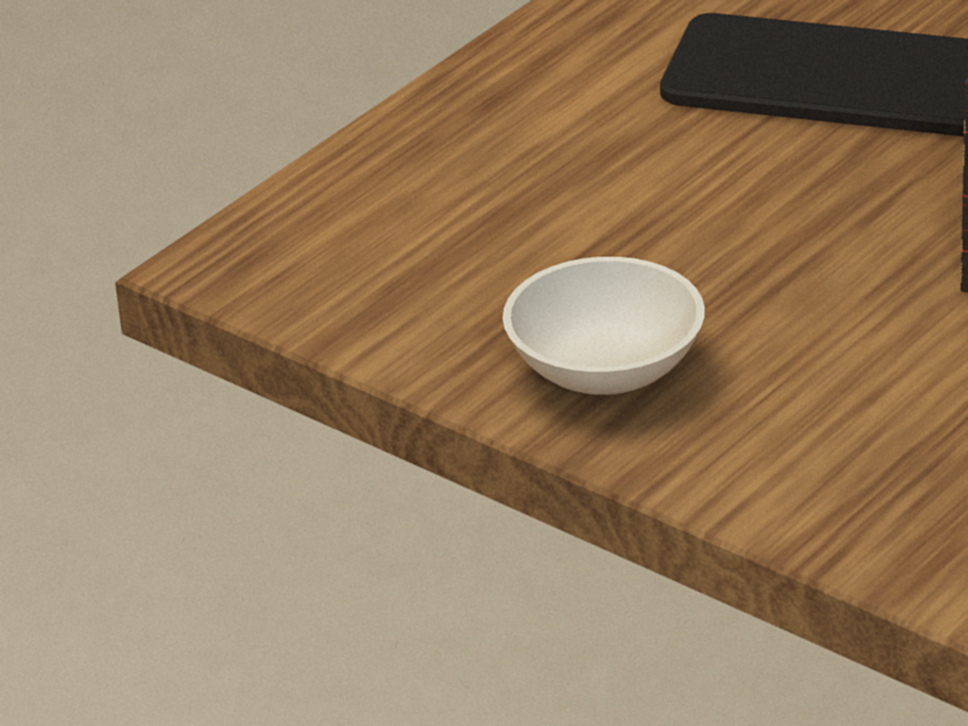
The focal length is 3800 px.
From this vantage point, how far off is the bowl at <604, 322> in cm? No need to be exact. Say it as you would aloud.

one hundred fifty-one centimetres

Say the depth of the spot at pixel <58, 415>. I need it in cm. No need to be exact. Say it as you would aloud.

two hundred seventy-eight centimetres

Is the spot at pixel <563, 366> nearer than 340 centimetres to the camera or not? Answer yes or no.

yes

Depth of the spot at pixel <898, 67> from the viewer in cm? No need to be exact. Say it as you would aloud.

one hundred sixty-five centimetres

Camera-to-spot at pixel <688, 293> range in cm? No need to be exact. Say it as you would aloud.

one hundred forty-nine centimetres

